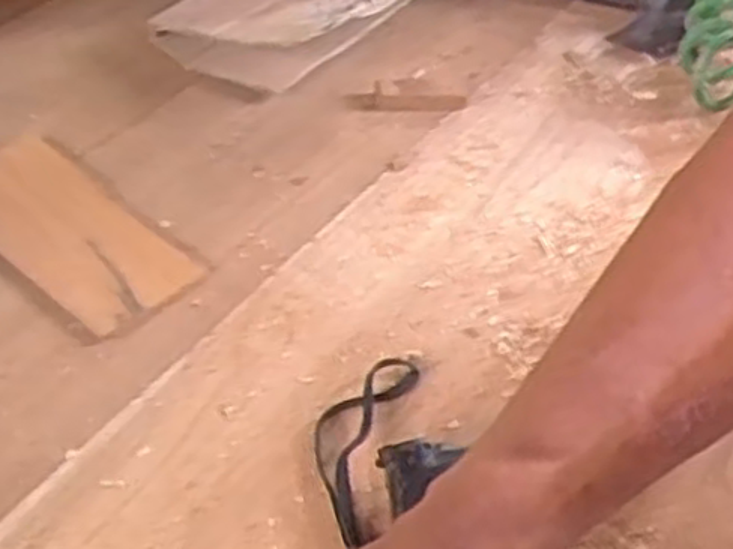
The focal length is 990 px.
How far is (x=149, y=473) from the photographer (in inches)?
18.64

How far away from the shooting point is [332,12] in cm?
67.3

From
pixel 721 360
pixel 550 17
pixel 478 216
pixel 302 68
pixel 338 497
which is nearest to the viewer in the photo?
pixel 721 360

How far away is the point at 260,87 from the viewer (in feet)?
2.248

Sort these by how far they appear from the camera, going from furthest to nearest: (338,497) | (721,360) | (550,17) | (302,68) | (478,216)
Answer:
(550,17), (302,68), (478,216), (338,497), (721,360)

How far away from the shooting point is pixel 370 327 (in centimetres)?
55.5

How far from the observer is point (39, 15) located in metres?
0.699

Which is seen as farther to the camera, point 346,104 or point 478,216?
point 346,104

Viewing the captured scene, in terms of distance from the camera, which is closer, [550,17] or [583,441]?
[583,441]

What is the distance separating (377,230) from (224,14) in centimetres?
21.4

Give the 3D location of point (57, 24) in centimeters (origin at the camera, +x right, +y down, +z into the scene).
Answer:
(-21.8, -17.7, 70.6)

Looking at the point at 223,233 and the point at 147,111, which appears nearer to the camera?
the point at 223,233

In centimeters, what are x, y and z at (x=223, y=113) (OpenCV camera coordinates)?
(-9.7, -10.9, 67.2)

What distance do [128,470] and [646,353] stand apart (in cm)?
26.6

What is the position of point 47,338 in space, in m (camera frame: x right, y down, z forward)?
(-0.168, 0.034, 0.526)

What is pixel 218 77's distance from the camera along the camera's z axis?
2.272 ft

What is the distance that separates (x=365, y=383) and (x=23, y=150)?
275 millimetres

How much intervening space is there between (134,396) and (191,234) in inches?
4.85

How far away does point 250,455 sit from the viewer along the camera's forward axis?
486mm

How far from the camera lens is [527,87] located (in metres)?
0.736

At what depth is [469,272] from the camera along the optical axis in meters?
0.590

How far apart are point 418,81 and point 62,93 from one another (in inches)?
9.63

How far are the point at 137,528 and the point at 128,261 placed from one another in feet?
0.554
